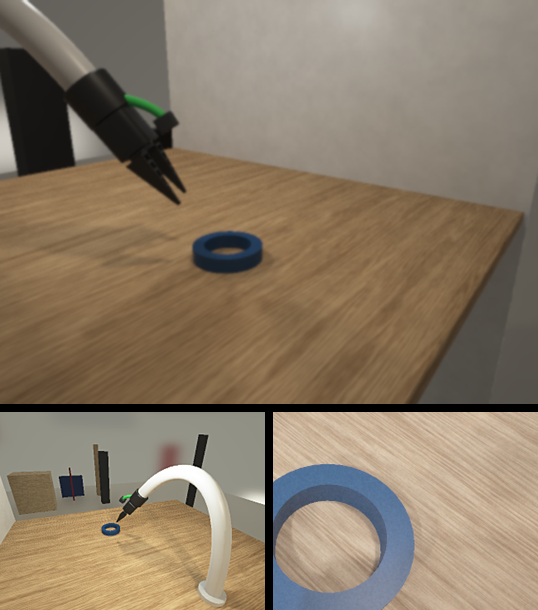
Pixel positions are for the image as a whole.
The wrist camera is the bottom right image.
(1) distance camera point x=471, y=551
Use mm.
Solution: 239 millimeters
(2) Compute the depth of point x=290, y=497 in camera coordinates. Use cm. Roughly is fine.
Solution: 19 centimeters
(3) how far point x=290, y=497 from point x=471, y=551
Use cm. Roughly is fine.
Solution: 14 centimeters
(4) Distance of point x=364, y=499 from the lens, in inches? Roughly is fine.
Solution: 8 inches
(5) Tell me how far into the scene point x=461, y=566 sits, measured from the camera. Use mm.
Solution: 231 millimeters
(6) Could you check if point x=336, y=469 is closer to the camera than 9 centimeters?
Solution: no
